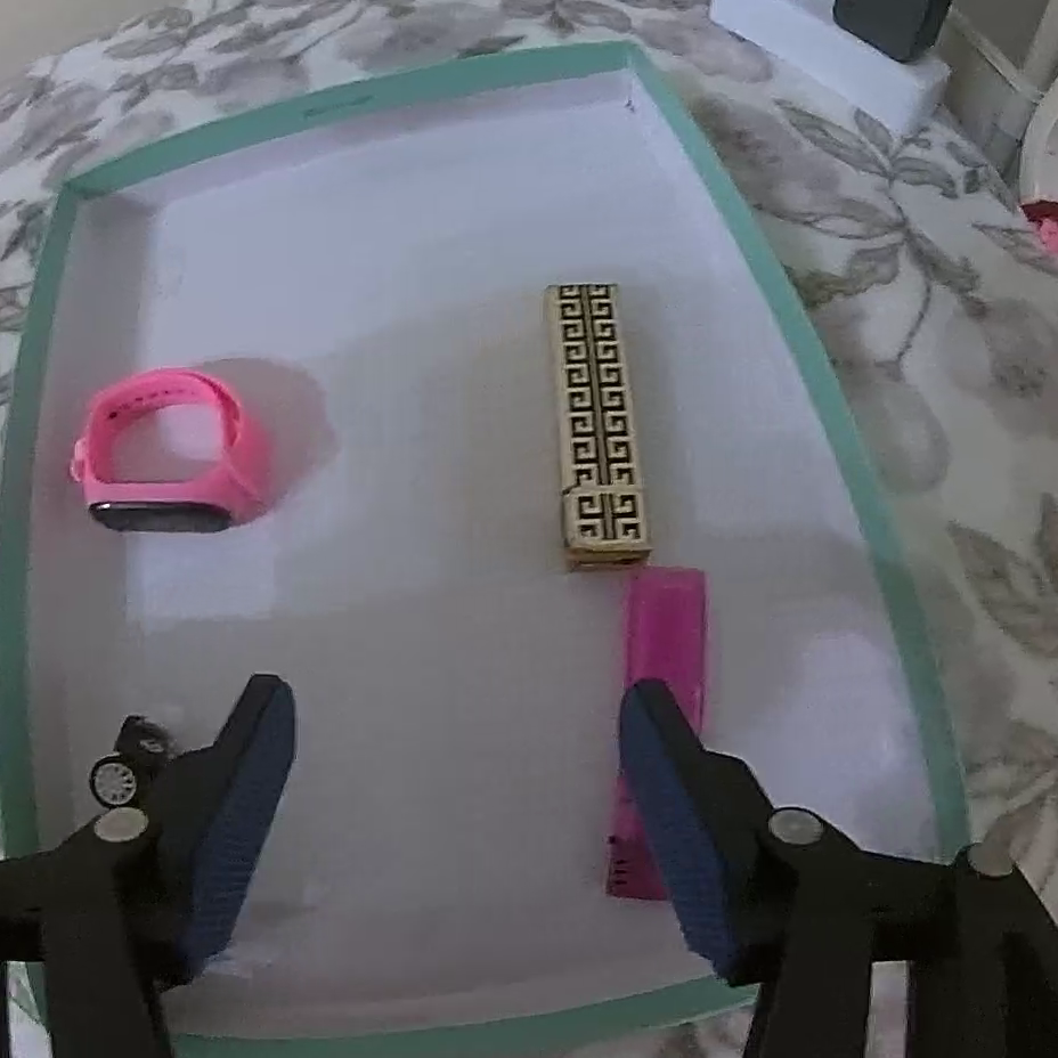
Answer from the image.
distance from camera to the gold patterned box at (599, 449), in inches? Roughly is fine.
approximately 7 in

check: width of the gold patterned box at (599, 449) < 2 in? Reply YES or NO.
YES

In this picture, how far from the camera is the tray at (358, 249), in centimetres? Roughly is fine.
approximately 23 cm

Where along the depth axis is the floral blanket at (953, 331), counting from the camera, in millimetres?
approximately 193 mm

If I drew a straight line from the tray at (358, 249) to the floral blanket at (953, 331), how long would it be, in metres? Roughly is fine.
approximately 0.21 m

